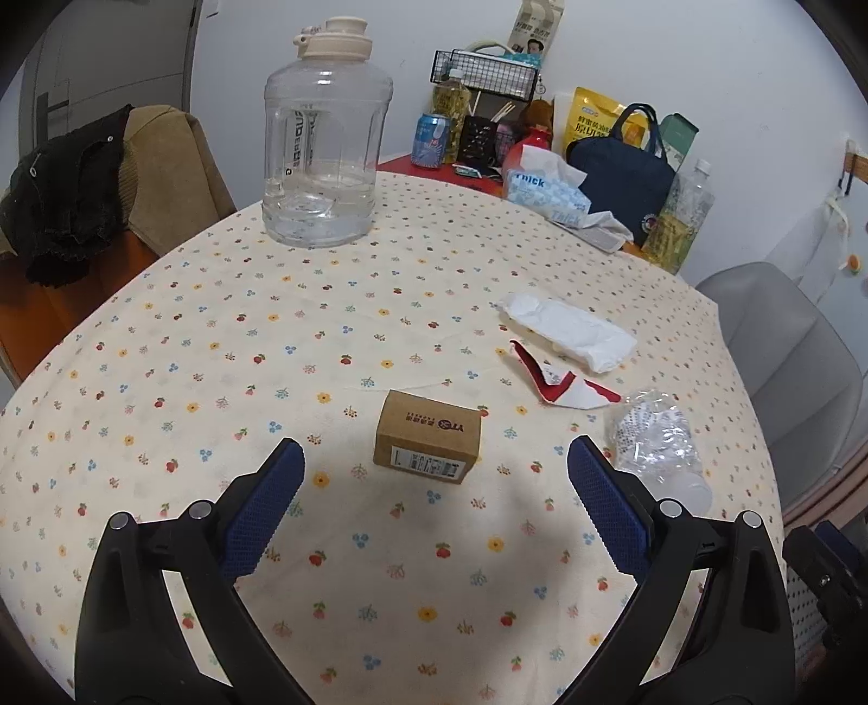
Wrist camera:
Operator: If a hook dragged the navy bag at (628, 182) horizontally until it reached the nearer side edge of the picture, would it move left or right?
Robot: right
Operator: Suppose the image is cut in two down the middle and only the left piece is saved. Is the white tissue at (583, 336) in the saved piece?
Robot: no
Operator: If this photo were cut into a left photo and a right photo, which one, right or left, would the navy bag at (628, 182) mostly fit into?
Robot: right
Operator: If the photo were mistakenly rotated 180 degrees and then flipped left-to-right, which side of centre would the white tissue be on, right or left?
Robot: right
